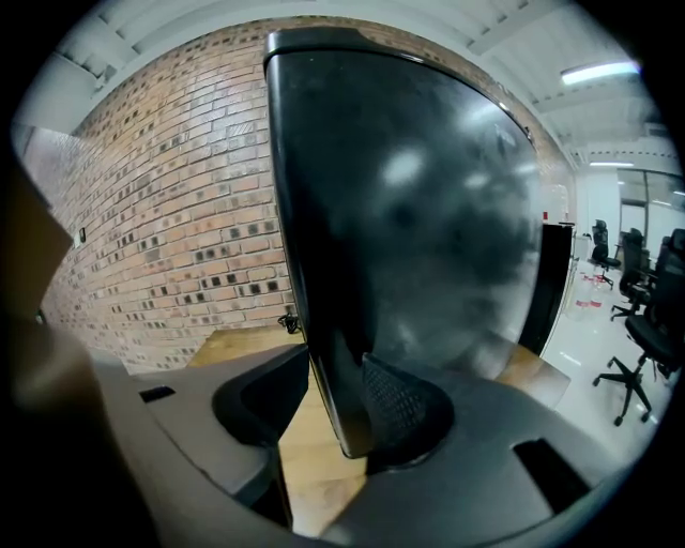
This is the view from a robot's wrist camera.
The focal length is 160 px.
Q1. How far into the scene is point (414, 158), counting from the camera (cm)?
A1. approx. 8.2 centimetres

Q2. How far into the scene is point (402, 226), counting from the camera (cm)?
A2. approx. 9.5 centimetres

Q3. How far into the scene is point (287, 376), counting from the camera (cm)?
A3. approx. 7.6 centimetres

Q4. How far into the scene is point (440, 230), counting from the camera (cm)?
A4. approx. 9.2 centimetres

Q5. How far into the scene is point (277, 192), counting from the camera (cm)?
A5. approx. 8.3 centimetres

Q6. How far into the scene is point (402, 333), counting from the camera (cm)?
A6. approx. 10.4 centimetres

